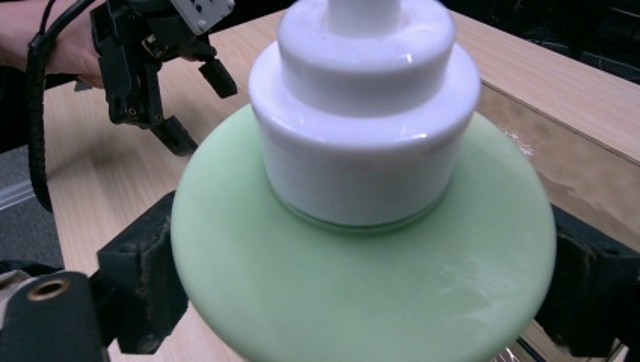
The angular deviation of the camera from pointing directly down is 40°.
